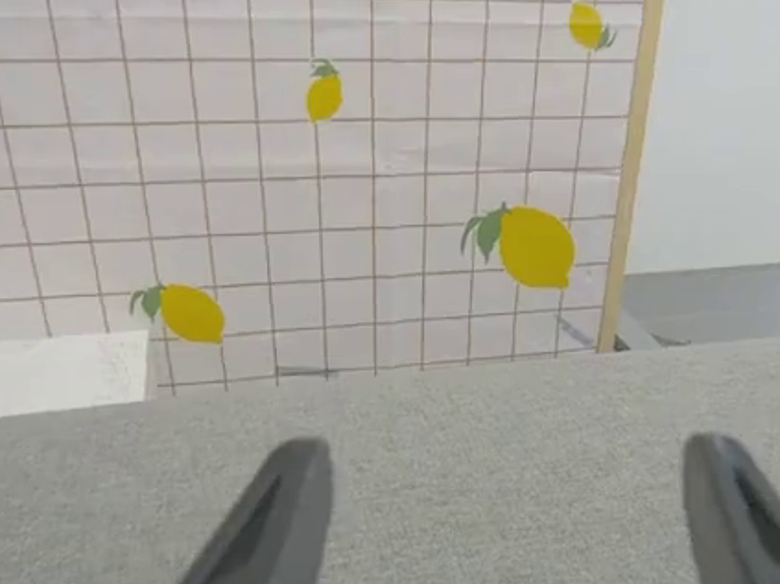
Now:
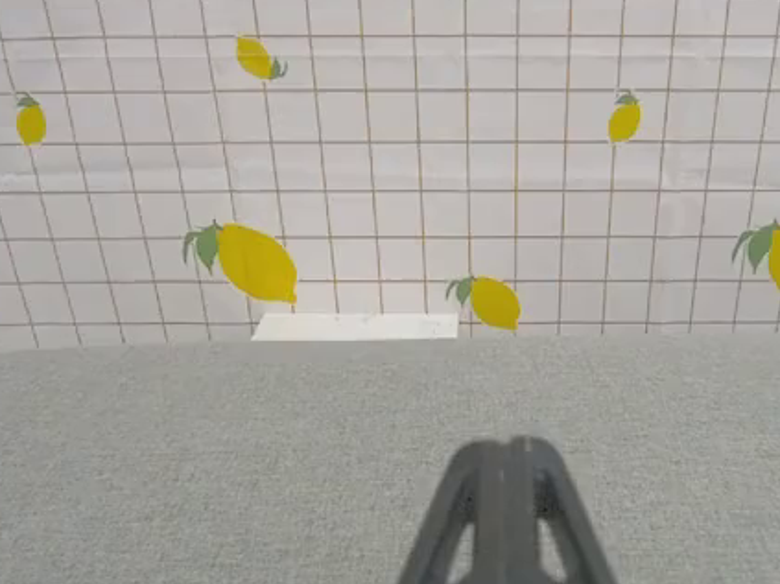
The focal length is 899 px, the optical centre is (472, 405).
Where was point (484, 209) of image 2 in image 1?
[164, 204]
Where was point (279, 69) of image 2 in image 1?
out of view
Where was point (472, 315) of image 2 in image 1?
[166, 331]
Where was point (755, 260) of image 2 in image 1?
[485, 248]
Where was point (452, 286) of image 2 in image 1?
[137, 298]
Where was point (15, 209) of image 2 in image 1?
out of view
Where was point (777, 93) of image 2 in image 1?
[491, 63]
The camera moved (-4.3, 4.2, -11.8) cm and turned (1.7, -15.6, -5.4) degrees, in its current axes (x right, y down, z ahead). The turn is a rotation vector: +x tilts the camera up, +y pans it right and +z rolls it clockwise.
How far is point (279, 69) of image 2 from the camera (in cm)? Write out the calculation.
In image 1: out of view, so can't triangulate
Estimated depth ≈ 88.3 cm
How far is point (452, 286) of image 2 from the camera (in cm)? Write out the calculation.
In image 1: (137, 298)
Lens distortion: small
Corrected for the turn = (137, 298) rotated by (-1.7, 15.6, 5.4) degrees = (406, 313)
Parallax in x = 406 − 452 = -46 px
Pixels from centre = 406 − 472 = -66 px
Depth = (focal length × move right − pixels from centre × move ahead) ÷ parallax = (899 × (-4.3) − (-66) × (-11.8)) ÷ (-46) = (-3865.7 − 778.8) ÷ (-46) = -4644.5 ÷ (-46) = 101.0 cm
